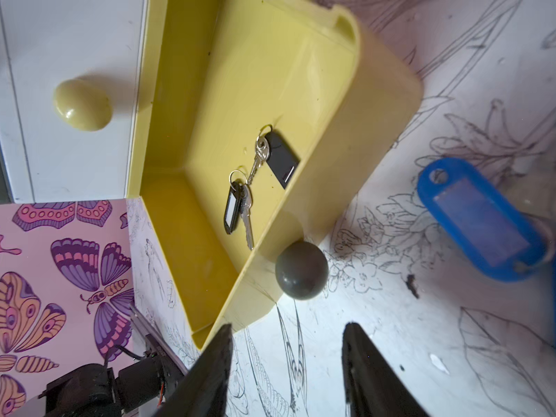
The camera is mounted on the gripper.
Prompt: Depth of the spot at pixel (x=137, y=36) from the viewer?
A: 15 centimeters
B: 9 centimeters
Response: A

Prompt: Depth of the open yellow drawer at pixel (x=340, y=155) from the viewer?
A: 24 centimeters
B: 9 centimeters
C: 15 centimeters
D: 40 centimeters
Response: B

Prompt: Depth of the spot at pixel (x=307, y=243) from the viewer?
A: 42 centimeters
B: 13 centimeters
C: 76 centimeters
D: 23 centimeters
Response: B

Prompt: Depth of the spot at pixel (x=29, y=292) from the viewer?
A: 58 centimeters
B: 38 centimeters
Response: A

Prompt: Depth of the spot at pixel (x=68, y=278) from the viewer?
A: 62 centimeters
B: 125 centimeters
C: 31 centimeters
Response: A

Prompt: Depth of the spot at pixel (x=459, y=189) from the viewer?
A: 9 centimeters
B: 18 centimeters
C: 35 centimeters
Response: A

